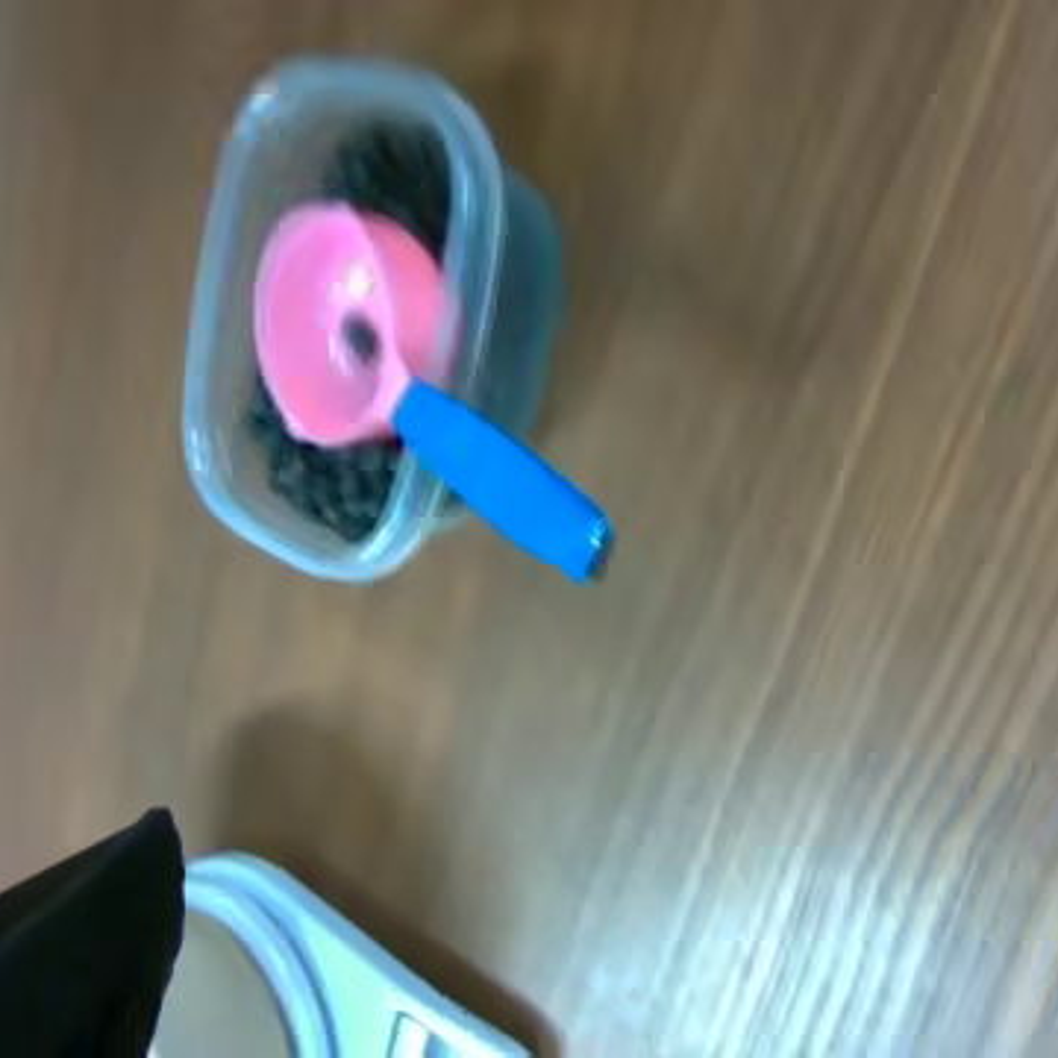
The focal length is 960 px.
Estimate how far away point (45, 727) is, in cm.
54.5
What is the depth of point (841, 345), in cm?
29.8
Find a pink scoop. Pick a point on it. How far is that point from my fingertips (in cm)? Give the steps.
Where the fingertips would meet: at (643, 877), depth ≈ 9.5 cm
Pink scoop: at (351, 283), depth ≈ 30.8 cm
Ahead = object depth - fingertip depth = 30.8 - 9.5 = 21.3 cm
Right of the fingertips ≈ -9.5 cm
Down from the fingertips ≈ -11.4 cm
Total distance = sqrt(ahead^2 + right^2 + down^2) = sqrt(21.3^2 + (-9.5)^2 + (-11.4)^2) = 26.0 cm
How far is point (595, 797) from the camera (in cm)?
35.6
